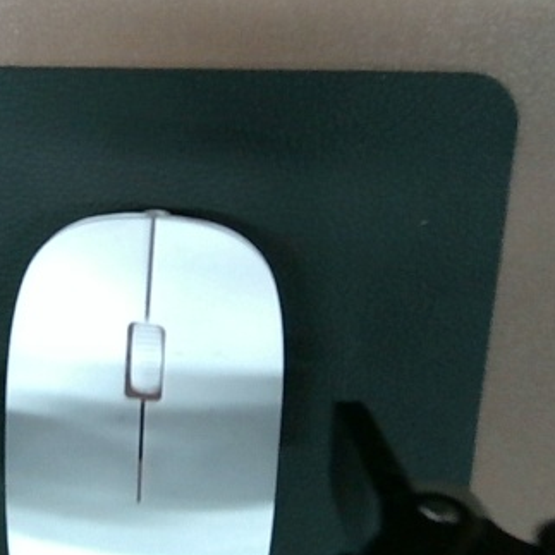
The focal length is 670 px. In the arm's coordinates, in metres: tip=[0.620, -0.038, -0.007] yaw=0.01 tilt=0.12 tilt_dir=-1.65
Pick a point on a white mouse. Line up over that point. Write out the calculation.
White mouse: at (141, 406)
Where the gripper would land: (144, 441)
Offset right in the image: about 0.001 m
Offset up in the image: about 0.021 m
Image right, in the arm's axes = (cos(yaw), sin(yaw)) = (cos(0.01), sin(0.01)) = (1.000, 0.010)
Image up, in the arm's axes = (-sin(yaw), cos(yaw)) = (-0.010, 1.000)
Move = offset right * image right + offset up * image up = 0.001 * (1.000, 0.010) + 0.021 * (-0.010, 1.000) = (0.001, 0.021) m
Target = tip + move = (0.620, -0.038) + (0.001, 0.021) = (0.621, -0.017) m
Distance to move = sqrt(0.001^2 + 0.021^2) = 0.021 m
Lined up already (within 0.02 m)? 0.021 >= 0.02, so no
